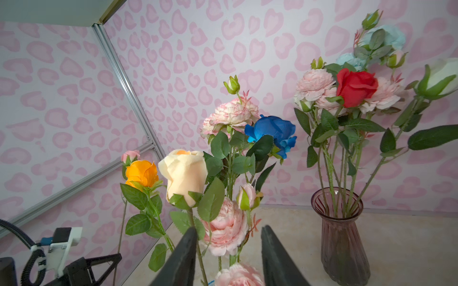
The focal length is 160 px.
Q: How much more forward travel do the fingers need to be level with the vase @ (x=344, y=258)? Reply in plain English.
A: Counting only the direction the gripper points, the vase @ (x=344, y=258) is ahead of the jaw tips by 15.3 centimeters.
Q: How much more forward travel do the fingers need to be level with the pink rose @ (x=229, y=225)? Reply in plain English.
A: Counting only the direction the gripper points, the pink rose @ (x=229, y=225) is ahead of the jaw tips by 7.1 centimeters.
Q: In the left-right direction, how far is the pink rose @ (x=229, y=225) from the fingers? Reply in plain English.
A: Lining my fingers up with the pink rose @ (x=229, y=225) takes a sideways move of 0.5 centimeters right.
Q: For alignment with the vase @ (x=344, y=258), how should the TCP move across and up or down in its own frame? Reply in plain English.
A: Getting the TCP in line with the vase @ (x=344, y=258) takes 27.2 centimeters right and 30.0 centimeters down.
